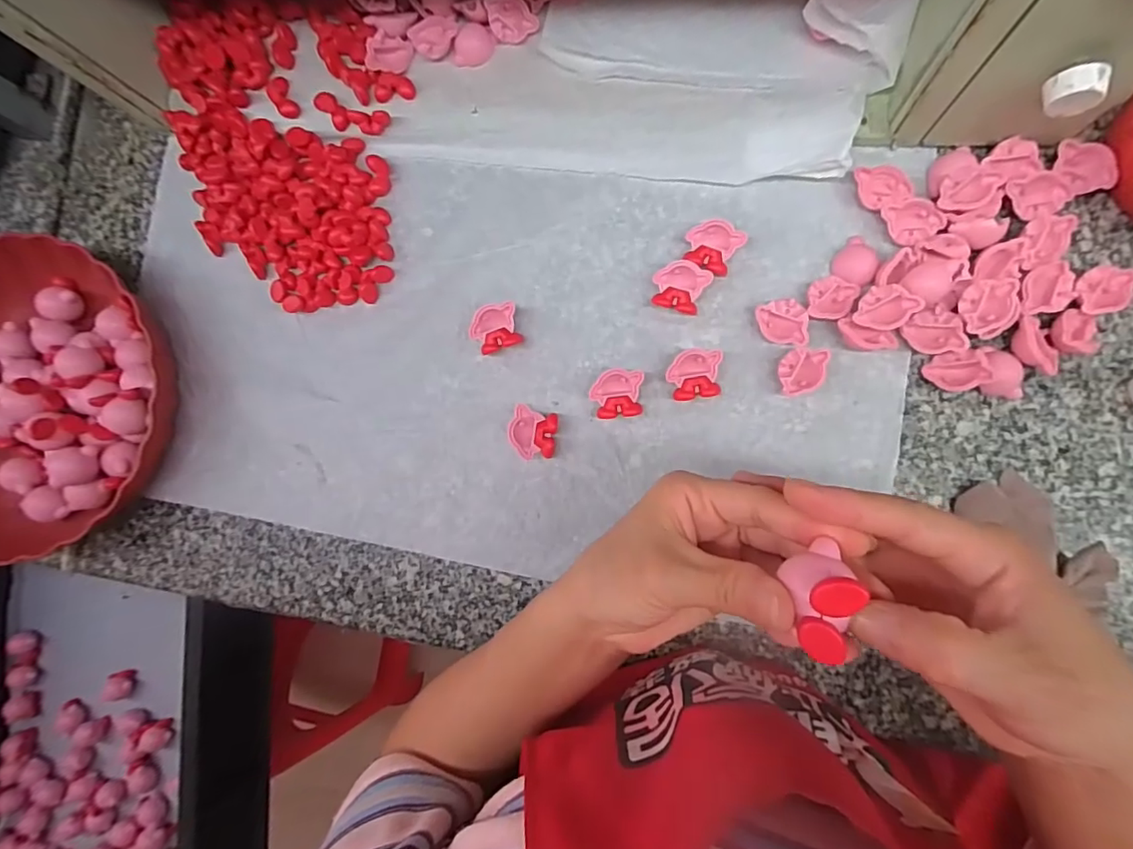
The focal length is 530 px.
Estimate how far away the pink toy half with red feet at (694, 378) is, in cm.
36.5
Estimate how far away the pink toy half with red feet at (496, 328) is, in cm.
38.7
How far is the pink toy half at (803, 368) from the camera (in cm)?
35.5
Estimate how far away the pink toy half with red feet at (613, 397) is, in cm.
37.2
